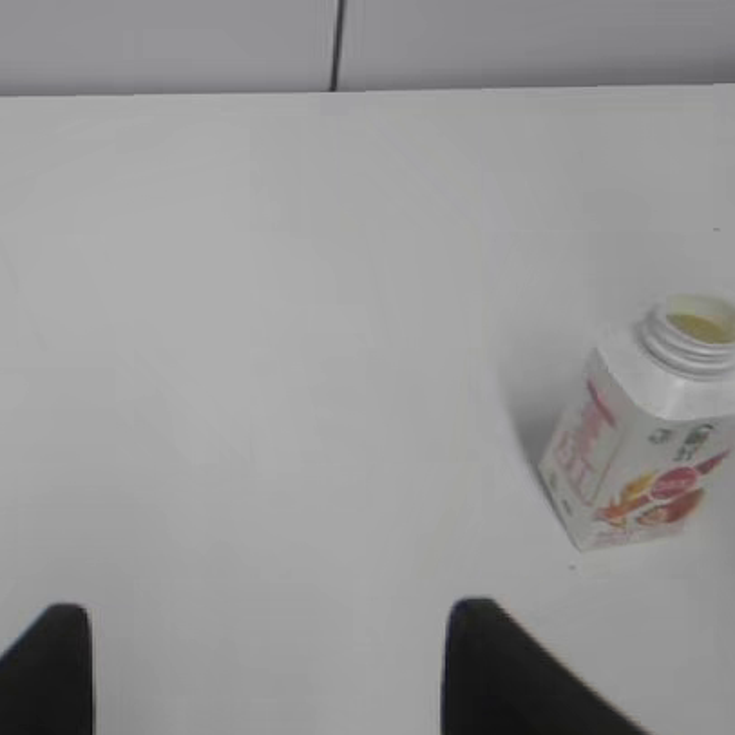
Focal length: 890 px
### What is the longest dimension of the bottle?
about 4.8 in

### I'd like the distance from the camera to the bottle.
about 13.9 in

